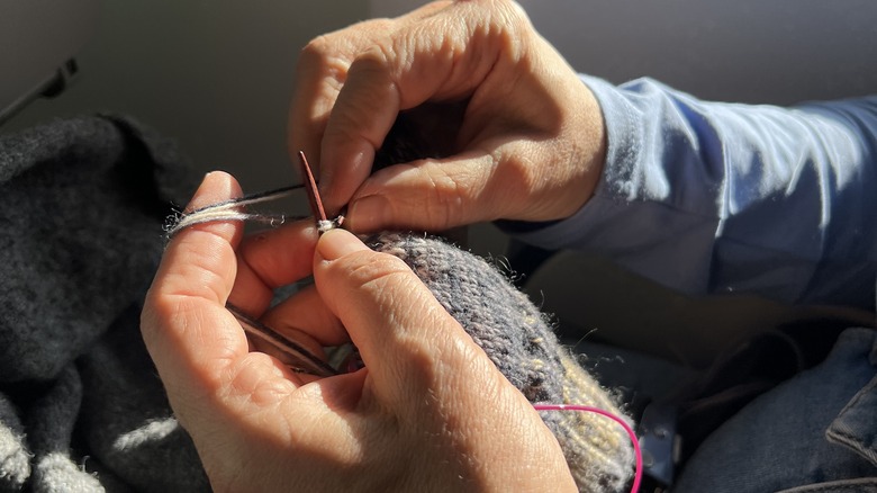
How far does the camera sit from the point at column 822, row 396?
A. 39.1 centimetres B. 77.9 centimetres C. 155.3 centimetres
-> A.
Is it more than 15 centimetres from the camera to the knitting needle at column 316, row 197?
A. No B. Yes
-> B.
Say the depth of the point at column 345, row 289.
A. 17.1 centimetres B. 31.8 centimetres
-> B.
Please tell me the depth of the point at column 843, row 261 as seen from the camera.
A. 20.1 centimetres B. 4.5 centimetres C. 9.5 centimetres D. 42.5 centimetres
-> D.
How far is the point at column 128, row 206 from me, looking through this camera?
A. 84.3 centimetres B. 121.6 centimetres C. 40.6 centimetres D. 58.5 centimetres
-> C.
